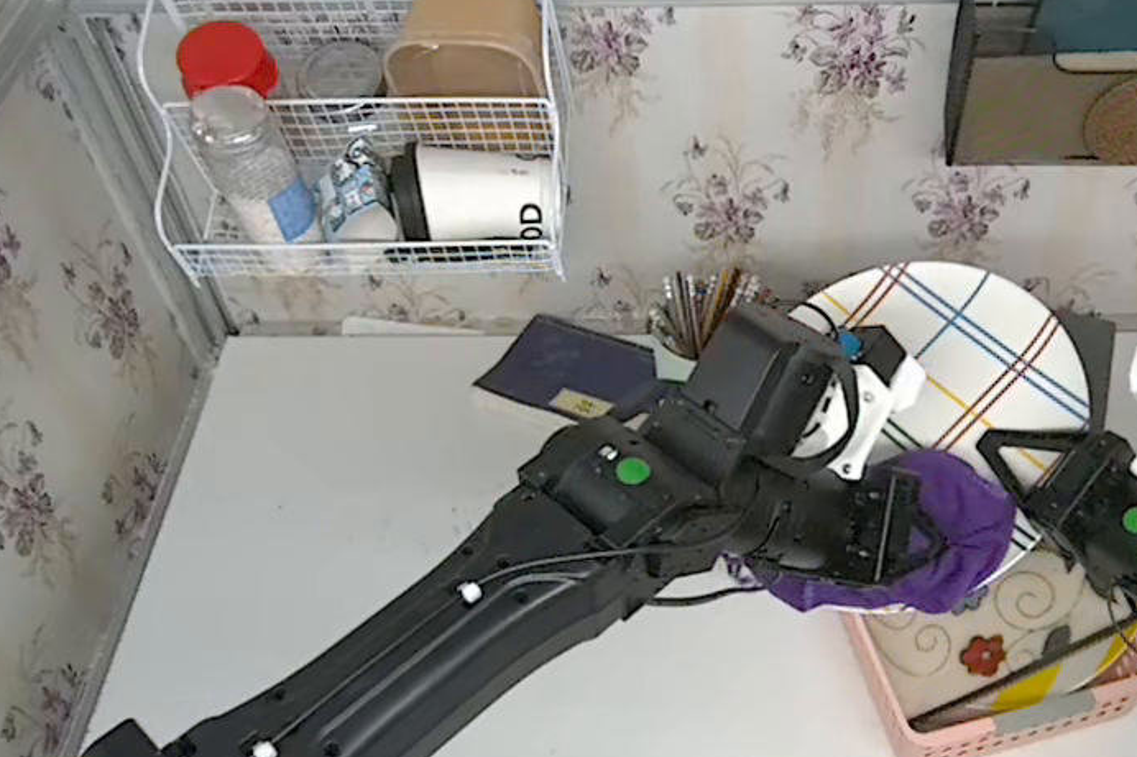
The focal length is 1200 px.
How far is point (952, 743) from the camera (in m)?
0.887
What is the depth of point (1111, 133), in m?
1.002
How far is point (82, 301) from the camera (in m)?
1.044
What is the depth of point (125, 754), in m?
0.439
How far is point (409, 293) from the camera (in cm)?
123.7
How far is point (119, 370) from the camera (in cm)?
110.4
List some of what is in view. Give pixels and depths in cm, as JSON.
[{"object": "clear plastic bottle", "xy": [229, 123], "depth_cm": 86.8}]
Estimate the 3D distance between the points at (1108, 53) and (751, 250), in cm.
39.8
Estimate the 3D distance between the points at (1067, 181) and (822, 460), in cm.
64.5
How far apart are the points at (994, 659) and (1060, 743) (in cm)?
8.0
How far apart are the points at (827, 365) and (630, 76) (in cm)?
58.3
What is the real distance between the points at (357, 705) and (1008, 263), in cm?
92.7
